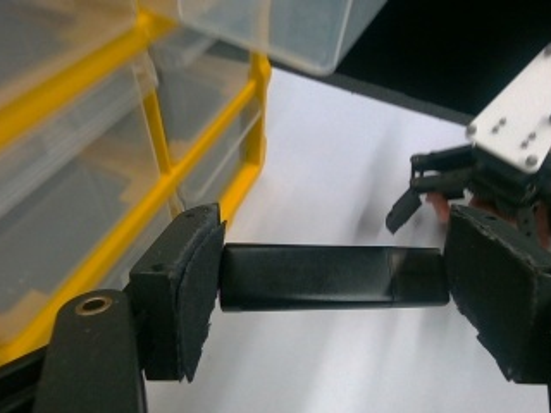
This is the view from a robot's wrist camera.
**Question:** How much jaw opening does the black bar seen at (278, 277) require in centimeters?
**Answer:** 1.4

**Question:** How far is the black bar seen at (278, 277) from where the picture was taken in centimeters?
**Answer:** 8.6

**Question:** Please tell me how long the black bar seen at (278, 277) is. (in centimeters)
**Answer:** 5.3

